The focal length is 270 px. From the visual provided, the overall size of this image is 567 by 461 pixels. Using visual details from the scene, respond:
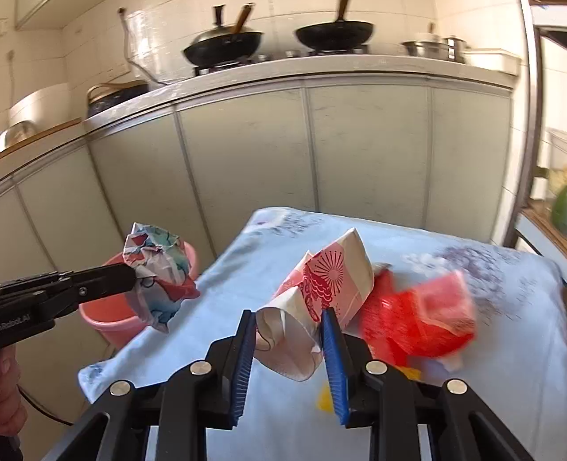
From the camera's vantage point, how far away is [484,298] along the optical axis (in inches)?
10.48

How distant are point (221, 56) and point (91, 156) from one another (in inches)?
23.52

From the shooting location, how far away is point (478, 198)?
2.800 ft

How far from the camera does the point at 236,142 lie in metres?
0.79

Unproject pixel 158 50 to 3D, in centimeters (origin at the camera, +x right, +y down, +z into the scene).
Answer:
(-64.8, -94.3, 108.2)

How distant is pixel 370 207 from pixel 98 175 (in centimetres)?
99.5

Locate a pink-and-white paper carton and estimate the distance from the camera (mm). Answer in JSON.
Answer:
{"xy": [331, 282], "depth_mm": 147}

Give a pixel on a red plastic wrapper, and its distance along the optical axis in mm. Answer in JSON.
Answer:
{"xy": [415, 322], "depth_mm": 222}

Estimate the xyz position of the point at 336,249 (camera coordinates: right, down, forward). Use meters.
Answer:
(0.030, 0.010, 0.149)

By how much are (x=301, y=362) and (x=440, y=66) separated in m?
0.90

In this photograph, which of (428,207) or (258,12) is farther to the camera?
(258,12)

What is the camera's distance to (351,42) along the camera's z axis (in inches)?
31.56

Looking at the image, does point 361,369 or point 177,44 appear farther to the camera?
point 177,44

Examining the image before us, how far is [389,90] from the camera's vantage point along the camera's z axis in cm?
69.3

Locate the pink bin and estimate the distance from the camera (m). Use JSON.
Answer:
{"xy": [110, 309], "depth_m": 0.416}

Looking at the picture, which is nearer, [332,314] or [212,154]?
[332,314]

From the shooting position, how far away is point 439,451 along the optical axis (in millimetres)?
46

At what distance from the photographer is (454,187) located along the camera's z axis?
83.9 cm

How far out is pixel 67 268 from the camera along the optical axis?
0.65 m

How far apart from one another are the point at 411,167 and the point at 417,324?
28.73 inches
